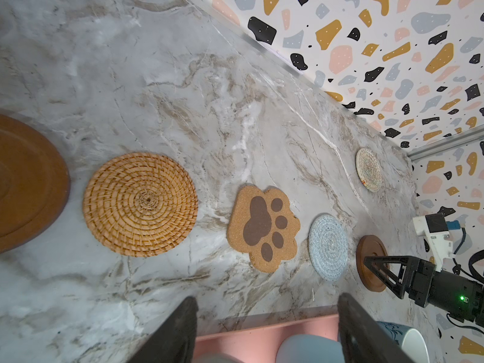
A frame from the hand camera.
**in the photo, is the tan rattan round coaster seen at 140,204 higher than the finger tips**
Yep.

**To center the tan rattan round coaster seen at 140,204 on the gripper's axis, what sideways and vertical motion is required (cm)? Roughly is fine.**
Left by 13 centimeters and down by 2 centimeters.

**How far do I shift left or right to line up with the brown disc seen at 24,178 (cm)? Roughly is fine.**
Left by 20 centimeters.

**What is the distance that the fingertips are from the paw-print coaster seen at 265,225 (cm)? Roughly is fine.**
21 centimeters.

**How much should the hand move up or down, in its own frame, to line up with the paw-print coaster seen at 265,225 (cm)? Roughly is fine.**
Down by 9 centimeters.

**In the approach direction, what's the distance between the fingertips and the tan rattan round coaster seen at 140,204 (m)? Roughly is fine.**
0.13 meters.

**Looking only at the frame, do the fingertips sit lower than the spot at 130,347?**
Nope.

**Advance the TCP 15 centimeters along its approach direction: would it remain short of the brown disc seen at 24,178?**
Nope.

